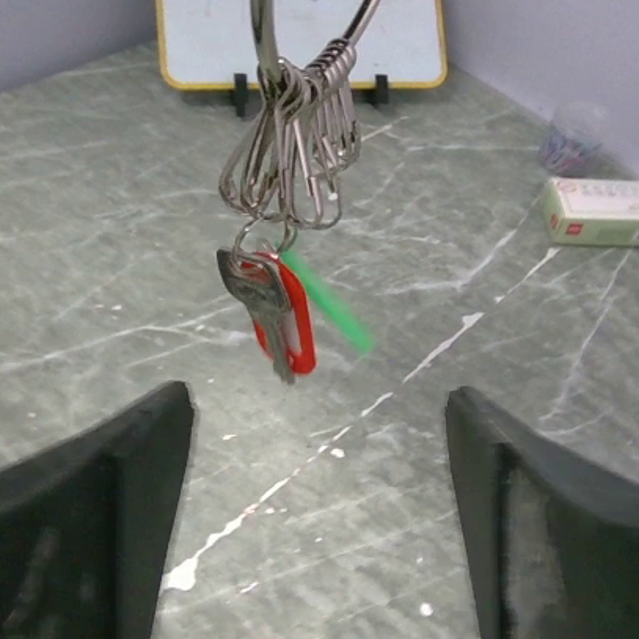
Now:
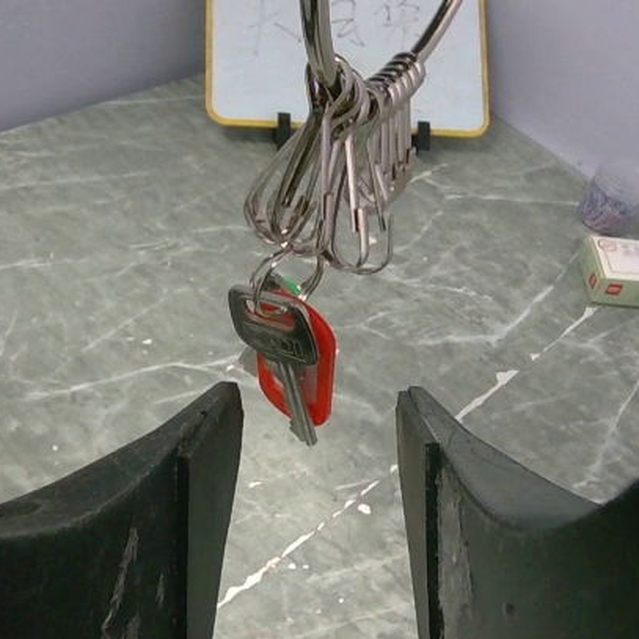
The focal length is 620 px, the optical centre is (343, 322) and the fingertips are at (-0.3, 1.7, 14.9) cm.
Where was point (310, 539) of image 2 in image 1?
[286, 484]
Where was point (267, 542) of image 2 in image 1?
[245, 490]
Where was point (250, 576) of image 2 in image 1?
[229, 523]
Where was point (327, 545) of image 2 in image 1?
[303, 489]
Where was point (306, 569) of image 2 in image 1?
[284, 512]
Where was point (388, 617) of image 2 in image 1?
[365, 552]
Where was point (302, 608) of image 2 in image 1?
[281, 549]
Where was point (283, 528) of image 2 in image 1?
[259, 476]
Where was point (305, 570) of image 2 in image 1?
[283, 514]
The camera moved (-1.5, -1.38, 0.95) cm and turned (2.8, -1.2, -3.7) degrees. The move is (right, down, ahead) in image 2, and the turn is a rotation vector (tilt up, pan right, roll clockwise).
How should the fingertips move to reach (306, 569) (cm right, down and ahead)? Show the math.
Same point in image 1: (284, 512)
Lens distortion: small
With the camera's turn undone = (284, 512) rotated by (-2.8, 1.2, 3.7) degrees = (283, 541)
Disparity in y = 541 - 569 = -28 px
Pixels from centre = 541 - 322 = 219 px
Depth = (focal length * move down - pixels from centre * move ahead) / disparity = (620 * (-1.38) - 219 * 0.95) / (-28) = (-855.6 - 208.05) / (-28) = -1063.65 / (-28) = 38.0 cm
Right of the camera = (x - centre x) * depth / focal length = (306 - 343) * 38.0 / 620 = -2.3 cm
Down from the camera = (y - centre y) * depth / focal length = (569 - 322) * 38.0 / 620 = 15.1 cm
From the fingertips = (right, down, depth) - fingertips = (-2.3, 15.1, 38.0) - (-0.3, 1.7, 14.9) = (-2.0, 13.4, 23.1) cm
Would the fingertips close on that exact spot? no
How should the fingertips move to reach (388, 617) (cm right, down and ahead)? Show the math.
Same point in image 1: (365, 552)
Lens distortion: small, but there's too little parallax to triangulate reliably
Depth ~ 36.4 cm
Right of the camera ~ 2.7 cm
Down from the camera ~ 17.5 cm
From the fingertips = (right, down, depth) - fingertips = (2.7, 17.5, 36.4) - (-0.3, 1.7, 14.9) = (3.0, 15.8, 21.5) cm
Would the fingertips close on that exact spot? no
